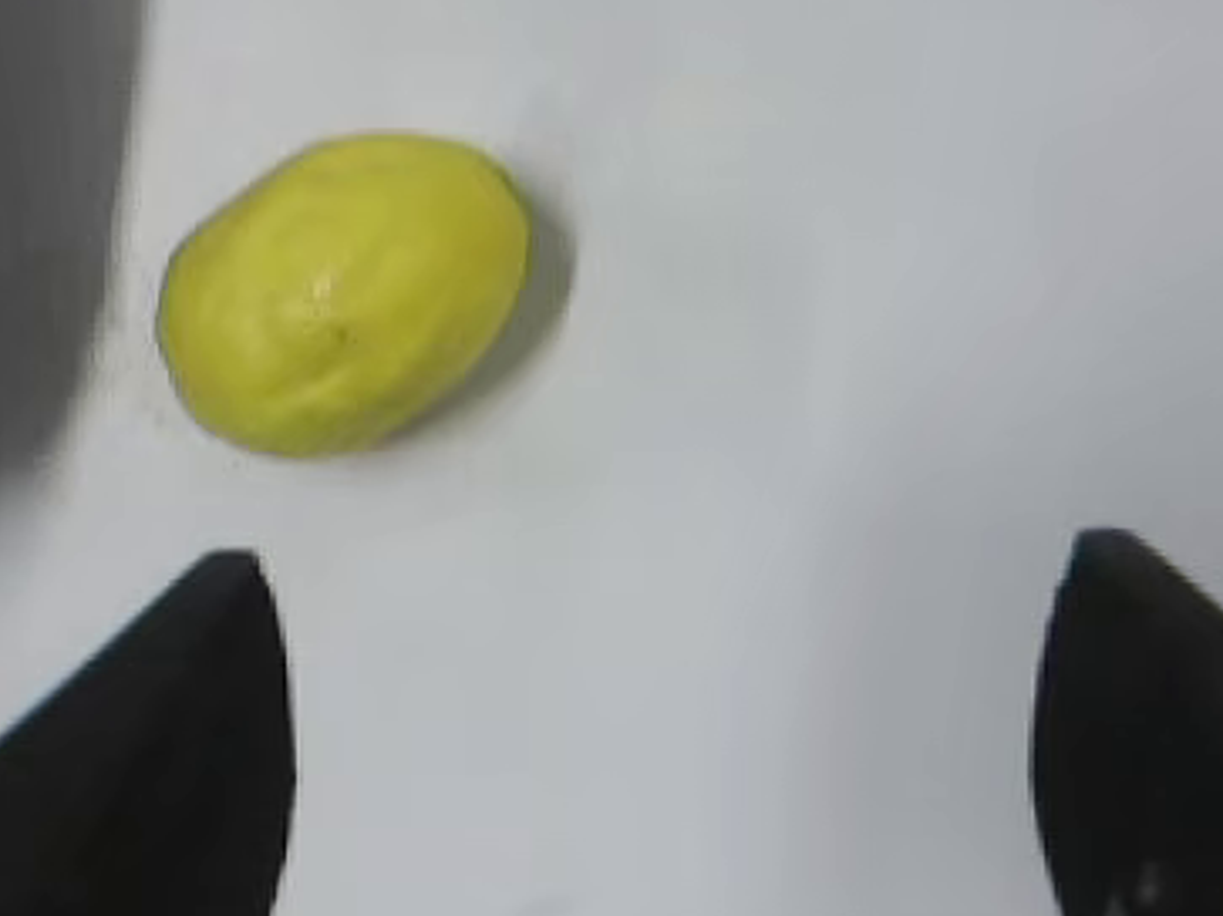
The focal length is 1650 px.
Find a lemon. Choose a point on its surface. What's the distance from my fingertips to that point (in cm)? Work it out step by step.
Where the fingertips would meet: at (672, 682), depth ≈ 12.1 cm
Lemon: at (338, 294), depth ≈ 32.0 cm
Ahead = object depth - fingertip depth = 32.0 - 12.1 = 19.9 cm
Right of the fingertips ≈ -6.7 cm
Down from the fingertips ≈ -3.3 cm
Straight-line distance = sqrt(ahead^2 + right^2 + down^2) = sqrt(19.9^2 + (-6.7)^2 + (-3.3)^2) = 21.3 cm
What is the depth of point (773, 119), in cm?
38.3
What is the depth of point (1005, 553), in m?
0.38
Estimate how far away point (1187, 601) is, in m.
0.11
